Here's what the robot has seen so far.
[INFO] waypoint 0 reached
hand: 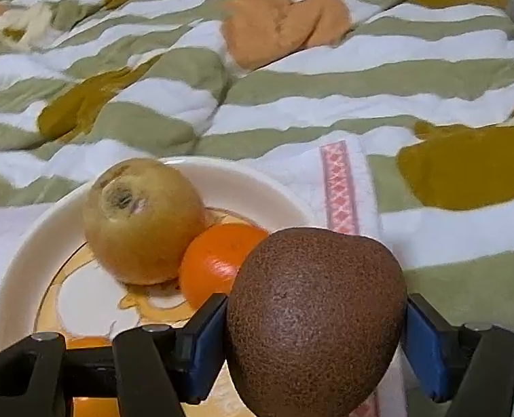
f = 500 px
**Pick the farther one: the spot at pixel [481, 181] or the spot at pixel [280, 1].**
The spot at pixel [280, 1].

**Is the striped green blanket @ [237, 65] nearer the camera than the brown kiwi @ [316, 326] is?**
No.

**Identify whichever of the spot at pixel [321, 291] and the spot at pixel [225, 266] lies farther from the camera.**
The spot at pixel [225, 266].

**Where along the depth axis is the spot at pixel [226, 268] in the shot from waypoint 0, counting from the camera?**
244 millimetres.

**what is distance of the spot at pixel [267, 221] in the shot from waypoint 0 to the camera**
298 millimetres.

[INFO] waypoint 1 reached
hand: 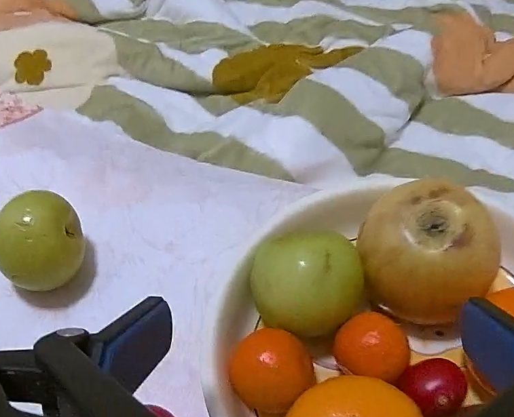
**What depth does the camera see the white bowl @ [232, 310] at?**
232 millimetres.

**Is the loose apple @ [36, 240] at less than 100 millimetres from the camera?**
No.

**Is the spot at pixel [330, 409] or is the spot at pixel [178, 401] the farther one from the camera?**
The spot at pixel [178, 401].

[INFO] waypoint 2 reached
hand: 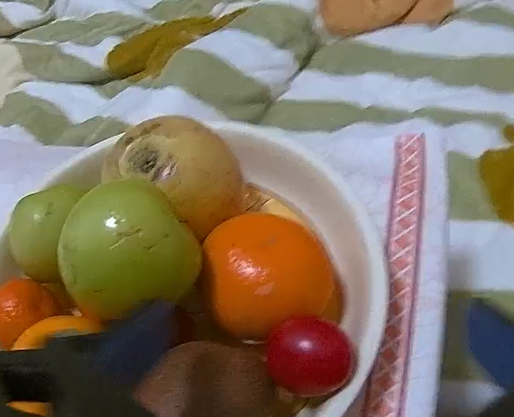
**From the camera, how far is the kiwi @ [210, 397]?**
167 millimetres.

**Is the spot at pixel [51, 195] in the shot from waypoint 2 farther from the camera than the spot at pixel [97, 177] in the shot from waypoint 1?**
No.

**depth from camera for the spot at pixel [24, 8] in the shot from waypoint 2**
867 millimetres.

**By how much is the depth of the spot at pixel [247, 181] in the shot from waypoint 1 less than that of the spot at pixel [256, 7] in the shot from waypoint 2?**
340 millimetres.

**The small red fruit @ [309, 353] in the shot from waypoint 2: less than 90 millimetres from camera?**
No.

